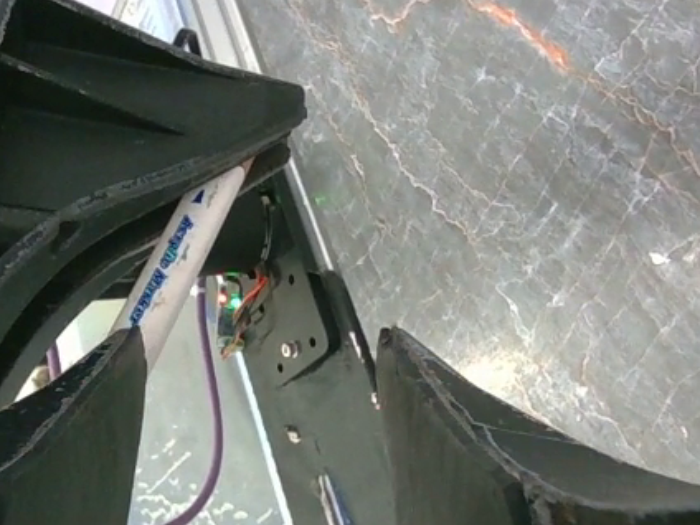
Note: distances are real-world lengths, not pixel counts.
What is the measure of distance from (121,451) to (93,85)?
96 mm

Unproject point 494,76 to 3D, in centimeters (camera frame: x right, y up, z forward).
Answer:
(5.9, 7.8, 30.7)

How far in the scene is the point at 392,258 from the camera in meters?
0.363

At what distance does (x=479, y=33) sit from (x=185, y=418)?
1.261 ft

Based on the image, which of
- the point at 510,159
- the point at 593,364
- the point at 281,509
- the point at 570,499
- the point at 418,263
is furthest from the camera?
the point at 281,509

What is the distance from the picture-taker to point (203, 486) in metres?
0.544

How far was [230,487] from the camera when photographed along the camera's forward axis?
505 mm

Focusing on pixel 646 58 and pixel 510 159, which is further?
pixel 510 159

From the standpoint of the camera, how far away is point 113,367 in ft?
0.372

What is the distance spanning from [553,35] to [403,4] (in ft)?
0.297

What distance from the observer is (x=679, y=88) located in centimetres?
24.8

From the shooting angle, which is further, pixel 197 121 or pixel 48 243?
pixel 197 121

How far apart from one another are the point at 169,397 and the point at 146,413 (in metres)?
0.058

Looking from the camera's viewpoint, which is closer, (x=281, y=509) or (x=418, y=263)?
(x=418, y=263)

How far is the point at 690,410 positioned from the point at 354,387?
18.0 centimetres

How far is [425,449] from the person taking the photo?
0.106 meters

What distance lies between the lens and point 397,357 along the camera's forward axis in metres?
0.127

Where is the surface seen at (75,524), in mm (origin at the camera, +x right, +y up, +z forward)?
(-36, -35, 90)

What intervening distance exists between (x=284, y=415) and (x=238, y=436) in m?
0.070

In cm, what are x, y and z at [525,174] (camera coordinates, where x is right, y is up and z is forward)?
(7.0, 3.6, 29.7)

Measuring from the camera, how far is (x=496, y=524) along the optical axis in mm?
74

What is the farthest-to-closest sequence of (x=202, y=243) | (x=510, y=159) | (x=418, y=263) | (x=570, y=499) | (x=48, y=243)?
(x=418, y=263), (x=510, y=159), (x=202, y=243), (x=48, y=243), (x=570, y=499)

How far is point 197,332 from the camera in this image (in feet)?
1.763
